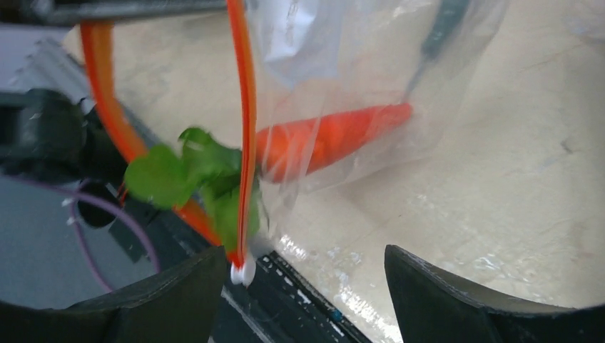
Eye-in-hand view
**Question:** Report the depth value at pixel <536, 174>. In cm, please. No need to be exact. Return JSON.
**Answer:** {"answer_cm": 28}

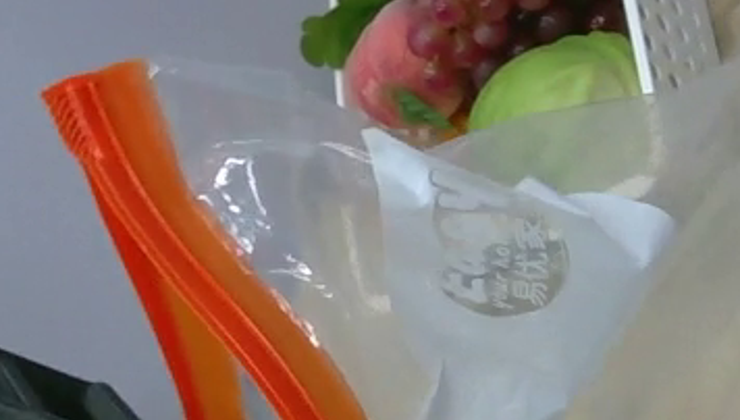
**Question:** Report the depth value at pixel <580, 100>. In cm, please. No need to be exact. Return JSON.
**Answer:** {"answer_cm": 39}

